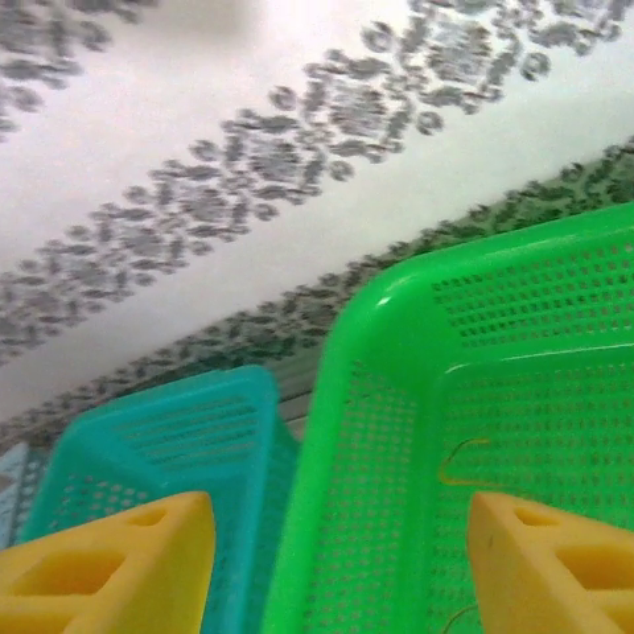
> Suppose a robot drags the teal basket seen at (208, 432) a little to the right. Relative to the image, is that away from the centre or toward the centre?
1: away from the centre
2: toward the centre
2
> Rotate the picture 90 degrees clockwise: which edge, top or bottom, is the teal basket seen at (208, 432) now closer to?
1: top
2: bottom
1
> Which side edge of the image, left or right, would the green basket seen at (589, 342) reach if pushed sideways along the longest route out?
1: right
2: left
2
